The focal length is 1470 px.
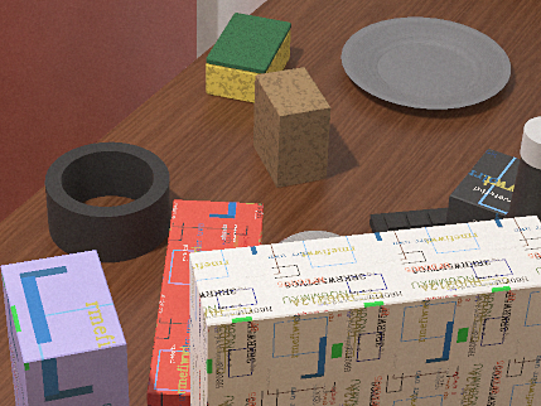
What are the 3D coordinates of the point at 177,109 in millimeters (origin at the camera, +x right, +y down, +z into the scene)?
(-87, -88, 1374)

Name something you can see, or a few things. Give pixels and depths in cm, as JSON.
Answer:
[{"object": "sponge", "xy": [246, 56], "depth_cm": 137.4}, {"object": "box", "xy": [291, 126], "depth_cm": 124.6}]

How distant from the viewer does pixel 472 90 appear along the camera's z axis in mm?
1395

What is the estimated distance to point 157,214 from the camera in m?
1.195

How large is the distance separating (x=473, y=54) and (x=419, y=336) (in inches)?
29.71

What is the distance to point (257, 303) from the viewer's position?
715mm

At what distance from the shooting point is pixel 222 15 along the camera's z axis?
222.6 centimetres

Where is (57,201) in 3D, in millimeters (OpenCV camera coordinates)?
(-171, -2, 1182)

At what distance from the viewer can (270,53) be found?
54.26 inches

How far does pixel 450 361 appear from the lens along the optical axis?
75.2cm

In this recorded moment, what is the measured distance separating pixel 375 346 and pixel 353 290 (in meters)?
0.032

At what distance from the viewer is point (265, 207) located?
1.261 m

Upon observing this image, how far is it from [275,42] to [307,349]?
27.77 inches

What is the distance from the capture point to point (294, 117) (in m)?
1.241
